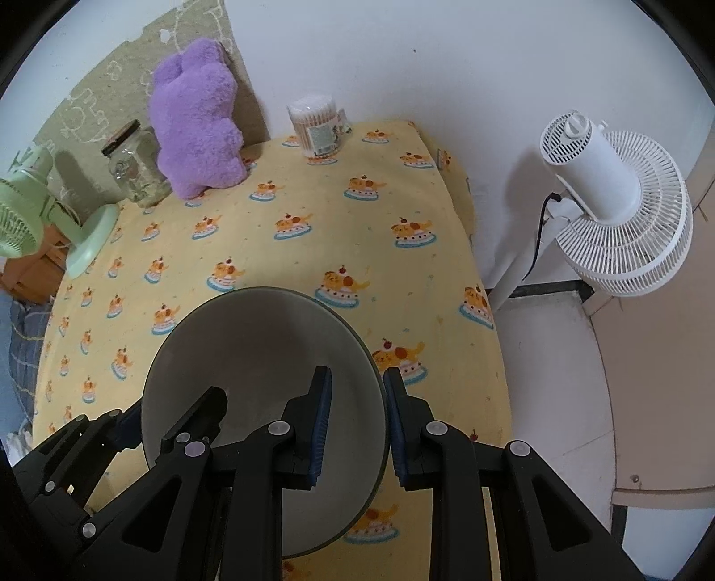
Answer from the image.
If I'm looking through this camera, how far away is pixel x=544, y=443?
a: 697 millimeters b: 441 millimeters
a
Looking from the camera, how much further away is pixel x=510, y=329 than pixel x=393, y=224?
a: 391 millimeters b: 654 millimeters c: 233 millimeters
b
how far past pixel x=349, y=541 is pixel x=511, y=249, depth-wise
a: 511 millimeters b: 1263 millimeters c: 803 millimeters d: 1986 millimeters
a
Which one is more in the foreground, pixel x=540, y=312 or pixel x=383, y=320?
a: pixel x=540, y=312 b: pixel x=383, y=320
b
Distance between pixel x=540, y=312 and pixel x=383, y=320 please
a: 992 millimeters b: 353 millimeters c: 592 millimeters
a
distance pixel x=349, y=541 and pixel x=511, y=249
a: 1065 millimeters b: 735 millimeters
b
